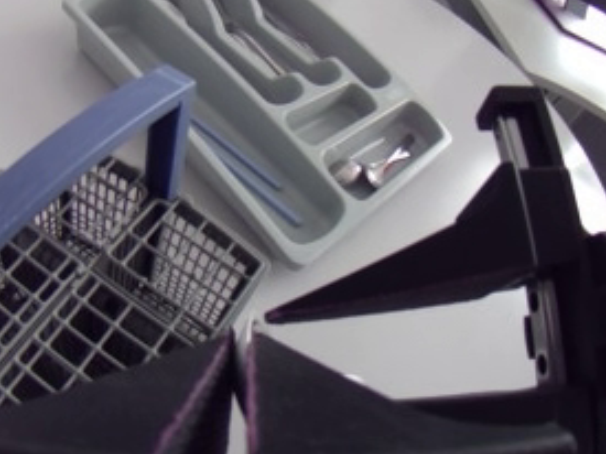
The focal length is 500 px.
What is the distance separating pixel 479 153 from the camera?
2.016 ft

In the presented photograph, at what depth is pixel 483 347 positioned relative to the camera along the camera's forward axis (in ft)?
1.46

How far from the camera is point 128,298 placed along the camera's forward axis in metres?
0.23

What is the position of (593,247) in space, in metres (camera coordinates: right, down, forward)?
(0.086, 0.007, 0.130)

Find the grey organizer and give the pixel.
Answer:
[232,42]

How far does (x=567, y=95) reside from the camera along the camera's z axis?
896 mm

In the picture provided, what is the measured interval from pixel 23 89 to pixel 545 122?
1.482 ft

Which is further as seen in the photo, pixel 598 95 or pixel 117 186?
pixel 598 95

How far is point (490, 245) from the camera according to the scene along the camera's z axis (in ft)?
0.42

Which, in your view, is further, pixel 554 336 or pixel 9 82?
pixel 9 82

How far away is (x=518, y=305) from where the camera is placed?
1.616ft

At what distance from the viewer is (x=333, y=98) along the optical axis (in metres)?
0.51

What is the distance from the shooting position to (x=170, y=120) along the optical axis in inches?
8.23

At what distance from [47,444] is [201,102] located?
470 mm

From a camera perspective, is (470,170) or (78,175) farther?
(470,170)

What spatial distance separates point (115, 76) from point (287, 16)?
0.852 ft

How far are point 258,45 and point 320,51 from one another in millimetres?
82

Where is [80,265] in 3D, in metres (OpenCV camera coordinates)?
(-0.107, 0.019, 0.224)
